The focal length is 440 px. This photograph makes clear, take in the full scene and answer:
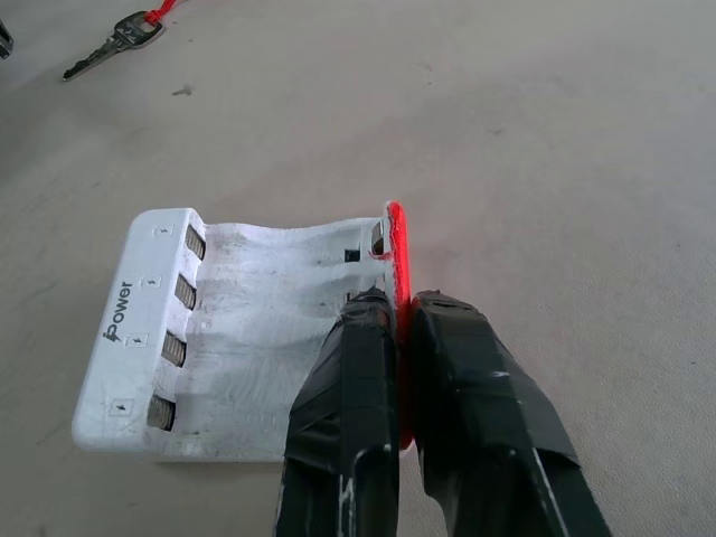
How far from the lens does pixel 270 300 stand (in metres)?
0.123

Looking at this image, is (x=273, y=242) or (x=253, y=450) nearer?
(x=253, y=450)

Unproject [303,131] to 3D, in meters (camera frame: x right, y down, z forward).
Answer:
(-0.018, -0.050, 0.163)

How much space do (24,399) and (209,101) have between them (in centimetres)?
12.4

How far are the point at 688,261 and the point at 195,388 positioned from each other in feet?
0.443

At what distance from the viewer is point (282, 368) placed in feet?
0.368

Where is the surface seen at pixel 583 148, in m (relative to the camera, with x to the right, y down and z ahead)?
(0.075, -0.039, 0.142)

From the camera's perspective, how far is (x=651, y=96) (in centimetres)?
14.7

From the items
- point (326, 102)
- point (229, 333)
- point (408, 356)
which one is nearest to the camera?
point (408, 356)

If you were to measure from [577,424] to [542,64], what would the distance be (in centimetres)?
12.8

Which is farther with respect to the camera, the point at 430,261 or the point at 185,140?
the point at 185,140

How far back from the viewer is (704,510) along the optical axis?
3.58 inches

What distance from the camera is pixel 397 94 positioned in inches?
6.48

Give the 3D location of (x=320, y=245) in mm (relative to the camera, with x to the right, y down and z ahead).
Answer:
(-9, -7, 130)

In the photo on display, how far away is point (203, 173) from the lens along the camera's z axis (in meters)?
0.160

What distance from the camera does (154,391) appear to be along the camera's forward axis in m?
0.098

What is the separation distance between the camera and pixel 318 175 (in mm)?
152

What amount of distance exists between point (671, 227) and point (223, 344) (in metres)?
0.129

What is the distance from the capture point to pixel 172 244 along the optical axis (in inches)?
4.55

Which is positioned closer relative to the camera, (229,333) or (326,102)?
(229,333)

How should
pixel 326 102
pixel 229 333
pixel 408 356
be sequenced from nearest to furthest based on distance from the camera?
pixel 408 356 → pixel 229 333 → pixel 326 102

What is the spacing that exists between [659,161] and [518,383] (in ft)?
0.372

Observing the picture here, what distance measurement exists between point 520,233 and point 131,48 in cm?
19.3
